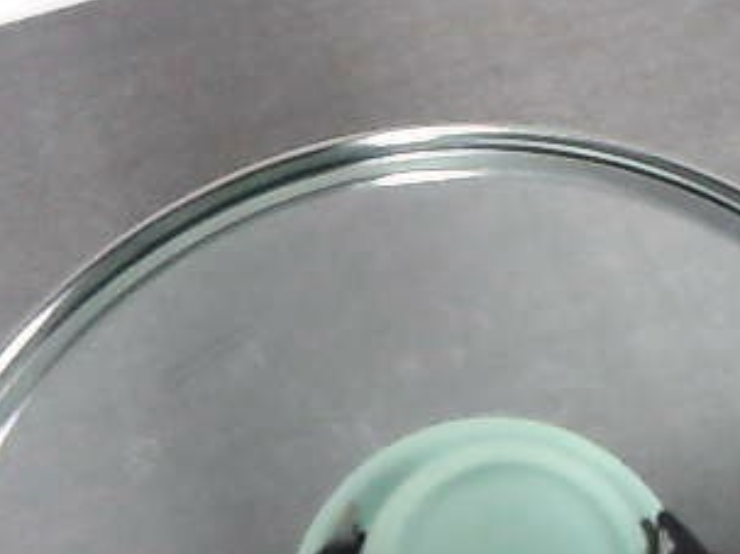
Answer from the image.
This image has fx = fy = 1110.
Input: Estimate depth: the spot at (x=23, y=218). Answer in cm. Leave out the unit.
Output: 45
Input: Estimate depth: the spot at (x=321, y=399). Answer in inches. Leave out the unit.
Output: 16
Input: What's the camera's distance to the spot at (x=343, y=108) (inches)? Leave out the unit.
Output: 18
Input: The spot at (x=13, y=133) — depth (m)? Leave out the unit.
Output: 0.47
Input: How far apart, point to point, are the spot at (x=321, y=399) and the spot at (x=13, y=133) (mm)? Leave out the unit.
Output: 173
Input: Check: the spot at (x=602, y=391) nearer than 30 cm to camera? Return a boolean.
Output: False
